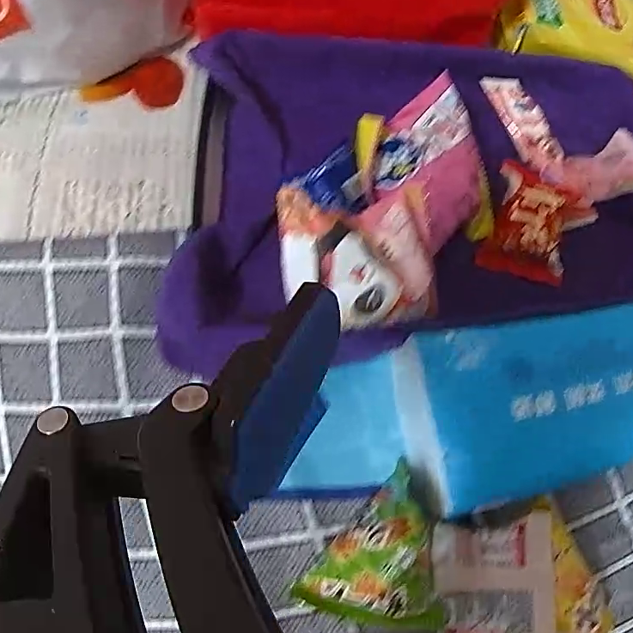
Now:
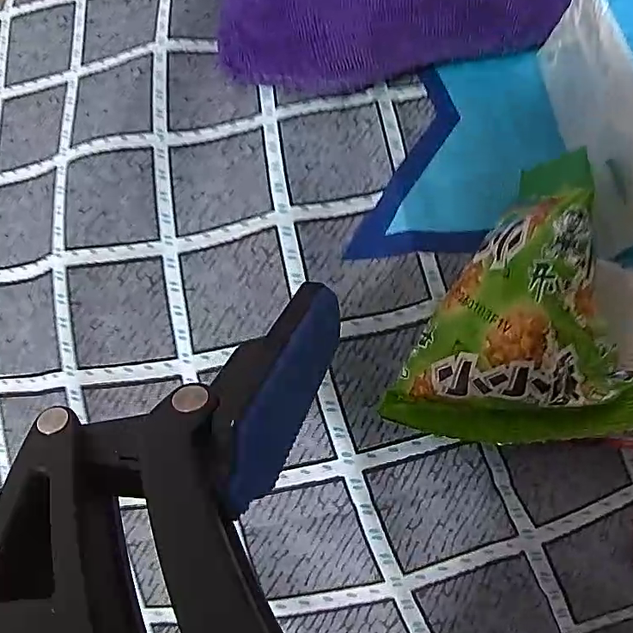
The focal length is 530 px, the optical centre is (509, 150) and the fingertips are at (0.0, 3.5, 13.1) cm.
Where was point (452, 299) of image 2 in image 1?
[338, 552]
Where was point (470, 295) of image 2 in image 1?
[349, 554]
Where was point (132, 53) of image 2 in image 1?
[95, 332]
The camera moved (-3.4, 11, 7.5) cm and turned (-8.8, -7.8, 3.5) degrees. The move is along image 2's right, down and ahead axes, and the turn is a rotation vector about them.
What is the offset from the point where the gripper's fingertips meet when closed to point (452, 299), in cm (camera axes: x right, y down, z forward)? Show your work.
Same point in image 1: (338, 552)
Lens distortion: too large to triangulate
Depth by eye ≈ 13.0 cm
Right of the camera = (x − centre x) × depth ÷ focal length = (452 − 509) × 13.0 ÷ 530 = -1.4 cm
Down from the camera = (y − centre y) × depth ÷ focal length = (299 − 150) × 13.0 ÷ 530 = 3.7 cm
From the fingertips = (right, down, depth) − fingertips = (-1.4, 3.7, 13.0) − (0.0, 3.5, 13.1) = (-1.4, 0.2, -0.1) cm
If I closed now, would that point be between the fingertips? yes
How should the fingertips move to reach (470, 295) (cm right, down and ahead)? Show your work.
Same point in image 1: (349, 554)
Lens distortion: too large to triangulate
Depth by eye ≈ 12.7 cm
Right of the camera = (x − centre x) × depth ÷ focal length = (470 − 509) × 12.7 ÷ 530 = -0.9 cm
Down from the camera = (y − centre y) × depth ÷ focal length = (295 − 150) × 12.7 ÷ 530 = 3.5 cm
From the fingertips = (right, down, depth) − fingertips = (-0.9, 3.5, 12.7) − (0.0, 3.5, 13.1) = (-0.9, 0.0, -0.4) cm
If I closed now, would that point be between the fingertips? yes
